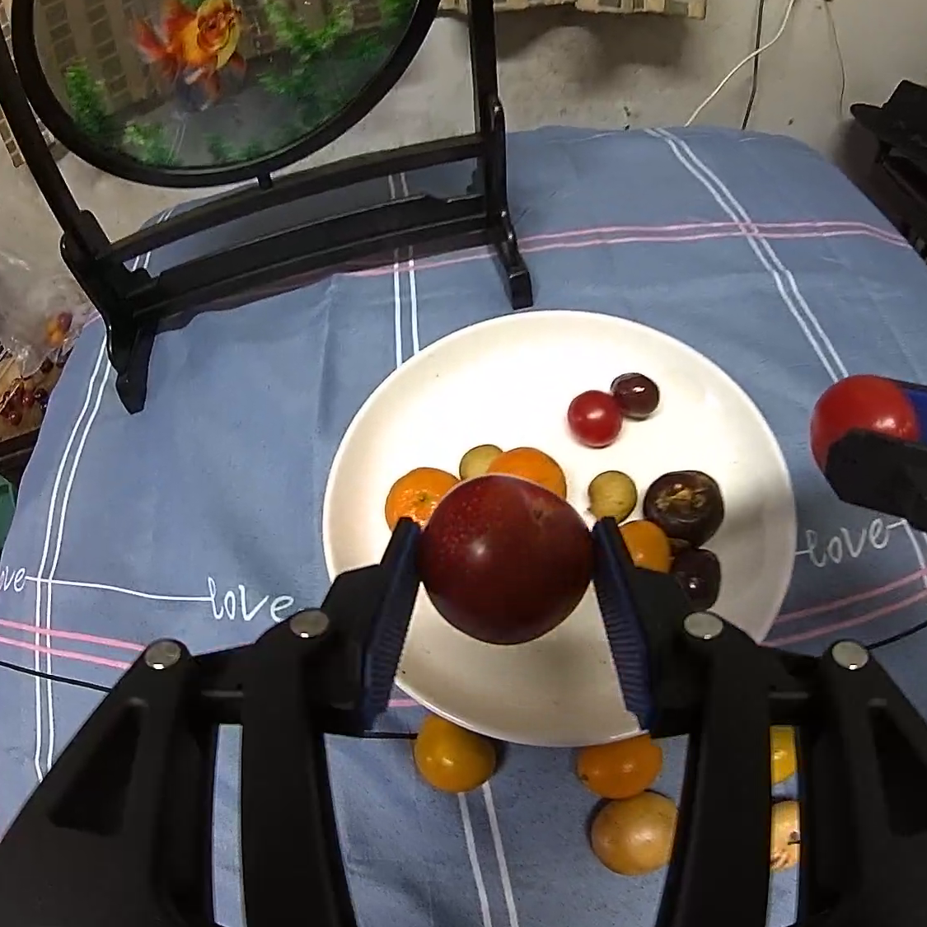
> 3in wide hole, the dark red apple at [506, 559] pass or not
Yes
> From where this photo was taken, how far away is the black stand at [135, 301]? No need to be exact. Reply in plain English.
Seen from the camera, the black stand at [135, 301] lies at a depth of 14in.
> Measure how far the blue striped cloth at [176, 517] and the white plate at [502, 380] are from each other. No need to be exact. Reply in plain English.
Going straight from the blue striped cloth at [176, 517] to the white plate at [502, 380] covers 9in.
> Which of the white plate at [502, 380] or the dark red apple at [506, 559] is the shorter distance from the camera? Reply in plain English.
Between the white plate at [502, 380] and the dark red apple at [506, 559], the one closer to the camera is the dark red apple.
